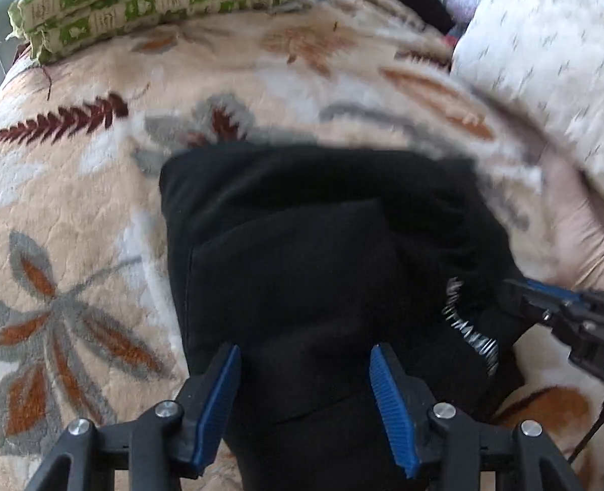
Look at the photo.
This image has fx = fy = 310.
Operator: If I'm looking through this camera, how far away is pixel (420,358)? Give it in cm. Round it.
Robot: Estimated at 13 centimeters.
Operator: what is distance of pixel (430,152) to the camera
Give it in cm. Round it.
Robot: 26 centimeters or so.
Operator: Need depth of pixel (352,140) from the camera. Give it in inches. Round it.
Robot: Maybe 10 inches.
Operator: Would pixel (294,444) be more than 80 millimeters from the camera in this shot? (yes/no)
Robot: yes
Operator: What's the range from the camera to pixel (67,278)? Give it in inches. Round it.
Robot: It's about 6 inches away.
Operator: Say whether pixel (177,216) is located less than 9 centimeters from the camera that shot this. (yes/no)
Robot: no
